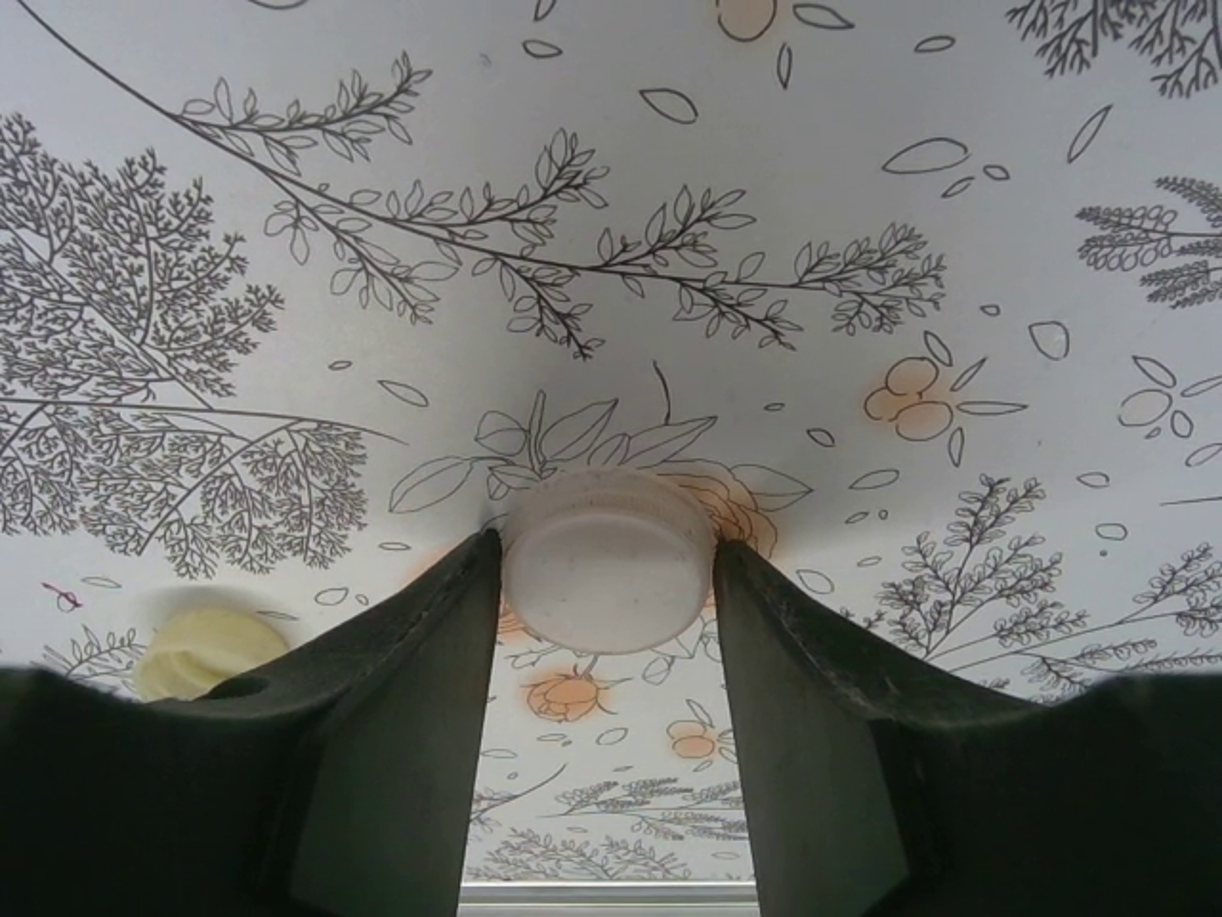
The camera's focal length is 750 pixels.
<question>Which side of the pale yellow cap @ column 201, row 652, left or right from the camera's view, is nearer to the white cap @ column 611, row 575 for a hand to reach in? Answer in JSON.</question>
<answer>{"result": "right"}</answer>
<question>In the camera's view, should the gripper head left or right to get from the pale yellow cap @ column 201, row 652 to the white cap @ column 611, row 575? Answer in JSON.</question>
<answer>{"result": "right"}</answer>
